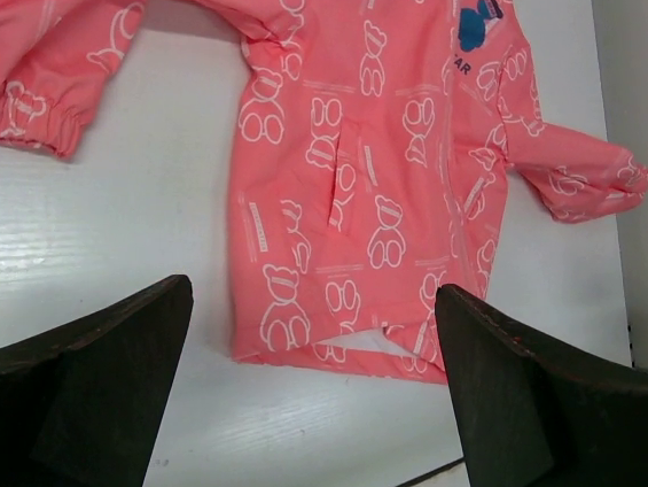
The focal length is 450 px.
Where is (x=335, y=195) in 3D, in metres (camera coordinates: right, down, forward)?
(0.010, -0.043, 0.403)

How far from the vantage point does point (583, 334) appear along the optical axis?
0.629m

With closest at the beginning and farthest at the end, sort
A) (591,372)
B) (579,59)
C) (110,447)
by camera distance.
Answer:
(591,372) < (110,447) < (579,59)

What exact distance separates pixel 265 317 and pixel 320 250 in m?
0.084

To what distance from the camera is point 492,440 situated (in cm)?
9.7

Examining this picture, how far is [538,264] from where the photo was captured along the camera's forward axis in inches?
22.95

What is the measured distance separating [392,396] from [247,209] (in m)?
0.231

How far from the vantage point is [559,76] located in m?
0.652

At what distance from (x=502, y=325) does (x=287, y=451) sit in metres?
0.317

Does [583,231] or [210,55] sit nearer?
[210,55]

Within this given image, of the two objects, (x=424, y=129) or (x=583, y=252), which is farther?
(x=583, y=252)

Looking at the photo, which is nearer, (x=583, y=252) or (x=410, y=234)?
(x=410, y=234)

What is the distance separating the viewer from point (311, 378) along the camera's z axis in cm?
38.8

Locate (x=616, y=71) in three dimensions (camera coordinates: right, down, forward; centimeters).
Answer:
(50.7, -29.7, 76.3)

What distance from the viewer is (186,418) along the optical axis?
12.98 inches

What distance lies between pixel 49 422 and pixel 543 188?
0.594m

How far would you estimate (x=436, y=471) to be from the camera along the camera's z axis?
46.0 centimetres

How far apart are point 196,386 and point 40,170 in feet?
0.600

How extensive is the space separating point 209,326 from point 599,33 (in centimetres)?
79.1

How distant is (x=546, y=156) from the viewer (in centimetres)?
50.6

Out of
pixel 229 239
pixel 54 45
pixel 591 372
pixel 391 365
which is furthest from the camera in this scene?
pixel 391 365

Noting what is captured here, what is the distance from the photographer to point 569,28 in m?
0.681

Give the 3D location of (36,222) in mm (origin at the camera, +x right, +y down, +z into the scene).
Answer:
(-185, -14, 288)
